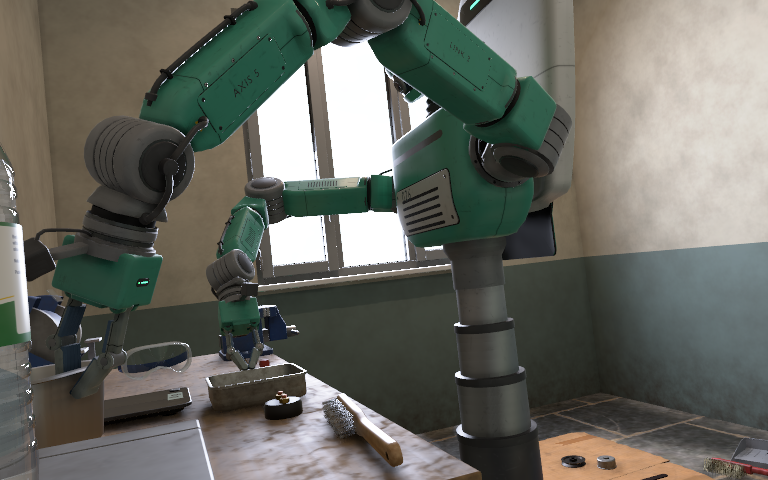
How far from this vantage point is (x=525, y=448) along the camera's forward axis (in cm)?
110.1

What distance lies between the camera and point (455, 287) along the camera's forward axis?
1.170m

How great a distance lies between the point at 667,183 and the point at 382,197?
92.50 inches

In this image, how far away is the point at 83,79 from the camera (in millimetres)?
2849

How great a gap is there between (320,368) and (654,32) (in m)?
2.597

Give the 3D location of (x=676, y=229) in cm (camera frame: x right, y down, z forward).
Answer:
(159.3, -5.7, 314.1)

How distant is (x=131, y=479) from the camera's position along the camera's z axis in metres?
0.244

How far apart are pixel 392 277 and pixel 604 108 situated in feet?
5.512

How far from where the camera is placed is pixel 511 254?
4.161 feet

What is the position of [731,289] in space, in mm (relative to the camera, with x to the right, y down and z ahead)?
(1728, 246, 2868)

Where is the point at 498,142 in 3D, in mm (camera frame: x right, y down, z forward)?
(175, -149, 884)

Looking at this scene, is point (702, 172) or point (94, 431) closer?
point (94, 431)

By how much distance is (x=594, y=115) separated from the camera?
11.952 ft

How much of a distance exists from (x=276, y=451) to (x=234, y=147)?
2.618 metres

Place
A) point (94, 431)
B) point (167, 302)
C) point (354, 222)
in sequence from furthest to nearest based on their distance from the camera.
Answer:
point (354, 222) > point (167, 302) > point (94, 431)

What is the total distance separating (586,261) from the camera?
382.6 cm

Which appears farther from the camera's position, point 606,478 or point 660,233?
point 660,233

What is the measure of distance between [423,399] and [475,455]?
2297mm

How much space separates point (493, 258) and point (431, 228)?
137 millimetres

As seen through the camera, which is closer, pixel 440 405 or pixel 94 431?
pixel 94 431

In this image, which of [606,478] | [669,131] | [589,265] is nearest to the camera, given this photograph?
[606,478]

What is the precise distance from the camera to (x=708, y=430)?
285.2cm

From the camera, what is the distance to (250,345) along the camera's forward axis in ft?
5.086
